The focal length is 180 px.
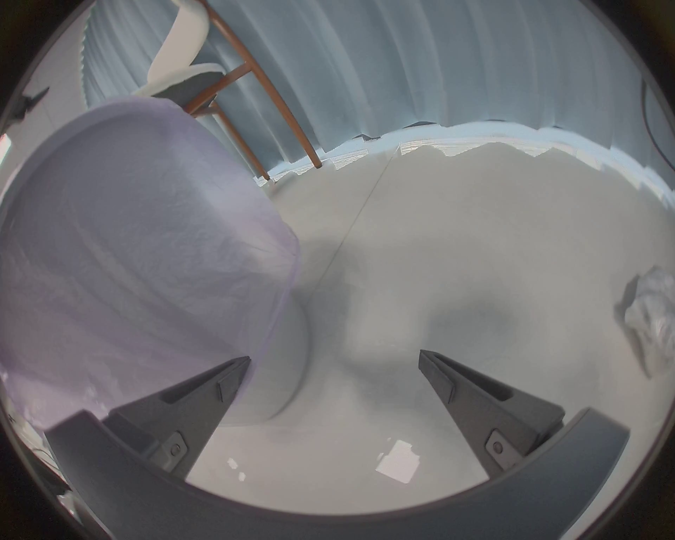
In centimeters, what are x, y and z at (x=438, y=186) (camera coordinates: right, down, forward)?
(16.9, -13.8, 26.1)

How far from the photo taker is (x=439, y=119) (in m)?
0.324

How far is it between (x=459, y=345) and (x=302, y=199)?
17.26 inches

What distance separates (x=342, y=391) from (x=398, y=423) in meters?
0.058

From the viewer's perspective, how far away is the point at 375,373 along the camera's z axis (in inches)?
5.90

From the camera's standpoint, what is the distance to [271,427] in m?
0.150

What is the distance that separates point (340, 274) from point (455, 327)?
0.149 meters

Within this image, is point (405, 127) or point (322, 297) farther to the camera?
point (405, 127)

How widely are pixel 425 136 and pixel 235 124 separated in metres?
0.708

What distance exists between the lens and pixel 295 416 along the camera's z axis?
0.151 m

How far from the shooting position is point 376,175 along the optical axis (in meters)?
0.362

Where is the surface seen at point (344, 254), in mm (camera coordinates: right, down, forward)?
(12, -23, 259)

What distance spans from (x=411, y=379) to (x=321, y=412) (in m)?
0.089

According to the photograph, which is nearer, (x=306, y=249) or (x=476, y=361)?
(x=476, y=361)

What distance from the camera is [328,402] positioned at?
0.489 ft

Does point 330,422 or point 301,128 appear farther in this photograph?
point 301,128

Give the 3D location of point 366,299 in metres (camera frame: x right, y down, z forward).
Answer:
(0.033, 0.033, 0.201)

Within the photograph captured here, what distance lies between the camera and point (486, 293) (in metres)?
0.144

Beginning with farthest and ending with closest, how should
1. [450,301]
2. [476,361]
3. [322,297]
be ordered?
[322,297]
[450,301]
[476,361]

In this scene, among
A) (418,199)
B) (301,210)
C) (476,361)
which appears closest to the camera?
(476,361)

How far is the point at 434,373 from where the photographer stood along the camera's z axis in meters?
0.079

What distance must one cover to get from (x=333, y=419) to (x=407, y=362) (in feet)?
0.283

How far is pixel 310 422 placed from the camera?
14.2 cm
